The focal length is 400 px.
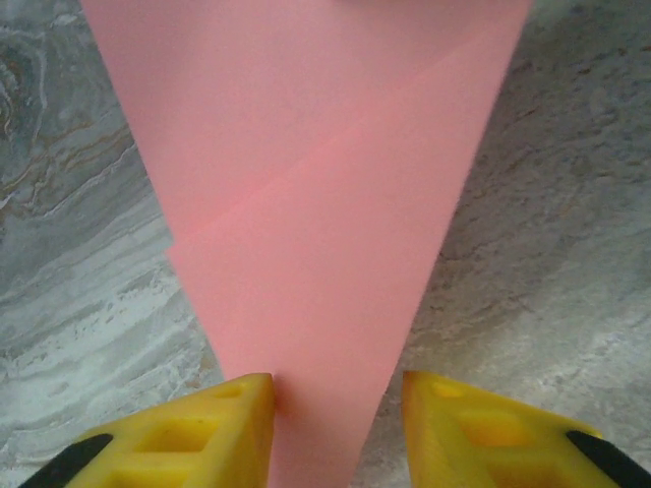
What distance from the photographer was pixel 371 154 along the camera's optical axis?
4.15 inches

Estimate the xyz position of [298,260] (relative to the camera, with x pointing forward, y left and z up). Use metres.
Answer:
(0.108, 0.009, -0.004)

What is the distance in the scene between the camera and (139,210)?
124 millimetres

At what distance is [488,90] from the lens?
4.00 inches

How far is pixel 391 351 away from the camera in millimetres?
96

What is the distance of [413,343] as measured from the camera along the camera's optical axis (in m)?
0.11

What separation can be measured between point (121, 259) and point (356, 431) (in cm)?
8.8

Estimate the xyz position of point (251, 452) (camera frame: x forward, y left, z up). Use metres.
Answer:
(0.074, 0.015, -0.039)

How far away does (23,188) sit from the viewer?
0.13 m

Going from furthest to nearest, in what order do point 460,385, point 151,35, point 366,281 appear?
point 151,35, point 366,281, point 460,385

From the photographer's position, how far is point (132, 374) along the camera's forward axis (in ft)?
0.41

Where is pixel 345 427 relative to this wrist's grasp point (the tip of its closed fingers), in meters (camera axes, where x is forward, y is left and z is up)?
(0.003, -0.002, -0.009)

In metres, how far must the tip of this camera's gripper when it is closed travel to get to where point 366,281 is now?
0.03

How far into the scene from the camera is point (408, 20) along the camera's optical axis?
0.10 metres

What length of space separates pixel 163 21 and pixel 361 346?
0.11 m

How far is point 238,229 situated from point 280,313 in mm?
27

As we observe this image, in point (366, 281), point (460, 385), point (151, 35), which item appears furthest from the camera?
point (151, 35)

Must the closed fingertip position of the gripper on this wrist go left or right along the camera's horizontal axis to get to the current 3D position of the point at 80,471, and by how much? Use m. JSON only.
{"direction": "left", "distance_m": 0.037}

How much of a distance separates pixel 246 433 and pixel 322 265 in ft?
0.15

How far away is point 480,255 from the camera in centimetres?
10.5

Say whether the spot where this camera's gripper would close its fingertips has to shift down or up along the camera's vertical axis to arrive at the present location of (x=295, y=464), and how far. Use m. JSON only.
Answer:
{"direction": "down", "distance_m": 0.020}

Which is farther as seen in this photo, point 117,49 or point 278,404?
point 117,49

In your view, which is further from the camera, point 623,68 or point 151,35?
point 151,35

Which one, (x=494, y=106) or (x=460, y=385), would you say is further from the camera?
(x=494, y=106)

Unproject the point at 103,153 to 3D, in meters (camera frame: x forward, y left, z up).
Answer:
(0.127, 0.073, 0.029)

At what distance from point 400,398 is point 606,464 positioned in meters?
0.06

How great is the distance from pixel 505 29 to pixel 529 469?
0.330ft
